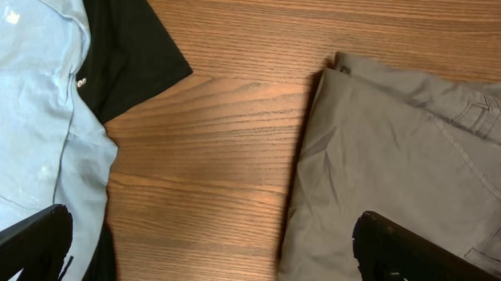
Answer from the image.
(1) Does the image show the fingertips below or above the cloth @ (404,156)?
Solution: The fingertips appear below the cloth @ (404,156) in the image.
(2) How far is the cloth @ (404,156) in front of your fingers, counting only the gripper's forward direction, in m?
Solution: The cloth @ (404,156) is 0.206 m ahead.
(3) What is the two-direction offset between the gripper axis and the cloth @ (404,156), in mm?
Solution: Move the gripper 211 mm right and 113 mm down.
